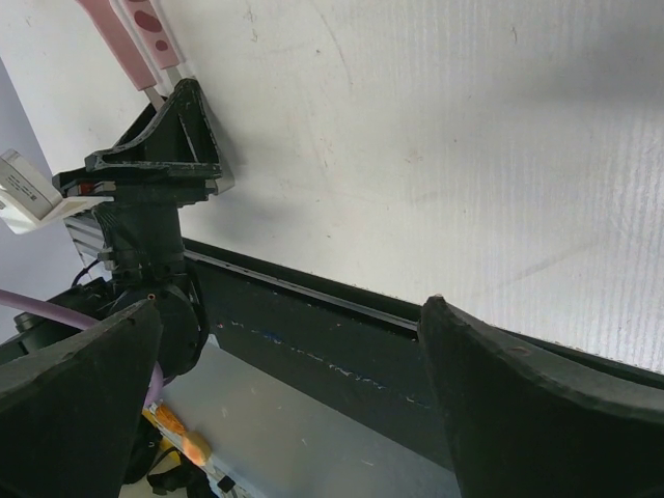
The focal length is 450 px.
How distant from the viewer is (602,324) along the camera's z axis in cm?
25.0

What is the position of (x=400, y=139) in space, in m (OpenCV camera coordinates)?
(0.041, -0.066, 0.274)

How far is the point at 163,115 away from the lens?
33.6 centimetres

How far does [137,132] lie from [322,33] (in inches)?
7.57

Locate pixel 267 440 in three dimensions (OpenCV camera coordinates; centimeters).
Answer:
(-9.2, 27.0, 62.1)

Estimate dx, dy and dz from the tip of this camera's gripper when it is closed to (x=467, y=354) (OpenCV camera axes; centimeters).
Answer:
(4.8, 0.7, -3.5)

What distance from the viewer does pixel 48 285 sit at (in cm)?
78.5

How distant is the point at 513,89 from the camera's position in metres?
0.225

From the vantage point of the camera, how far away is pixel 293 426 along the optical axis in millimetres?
549

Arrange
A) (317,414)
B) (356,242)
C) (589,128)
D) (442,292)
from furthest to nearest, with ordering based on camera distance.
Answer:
1. (317,414)
2. (356,242)
3. (442,292)
4. (589,128)

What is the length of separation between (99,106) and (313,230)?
0.327 meters

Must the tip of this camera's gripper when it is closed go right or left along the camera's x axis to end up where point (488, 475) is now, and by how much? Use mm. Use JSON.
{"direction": "right", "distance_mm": 49}

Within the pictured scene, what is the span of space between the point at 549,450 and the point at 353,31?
24.4cm

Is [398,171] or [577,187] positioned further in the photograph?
[398,171]

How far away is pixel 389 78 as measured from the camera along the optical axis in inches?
10.27

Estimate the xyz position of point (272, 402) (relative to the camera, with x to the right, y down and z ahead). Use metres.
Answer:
(-0.076, 0.193, 0.557)

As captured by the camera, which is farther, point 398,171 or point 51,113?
point 51,113

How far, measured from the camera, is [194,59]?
1.171ft

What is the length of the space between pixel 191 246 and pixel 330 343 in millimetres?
211

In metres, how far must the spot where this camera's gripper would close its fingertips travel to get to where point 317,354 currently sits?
0.300

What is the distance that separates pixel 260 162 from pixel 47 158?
0.532 meters

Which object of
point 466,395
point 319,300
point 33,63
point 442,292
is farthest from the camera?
point 33,63

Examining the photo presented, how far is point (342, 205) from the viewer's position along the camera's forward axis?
328 millimetres

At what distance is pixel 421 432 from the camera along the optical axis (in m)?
0.387

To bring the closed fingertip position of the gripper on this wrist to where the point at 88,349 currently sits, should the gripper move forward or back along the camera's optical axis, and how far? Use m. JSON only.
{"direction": "back", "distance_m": 0.054}

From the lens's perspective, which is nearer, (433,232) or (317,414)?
(433,232)

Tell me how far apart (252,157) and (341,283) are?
0.128 meters
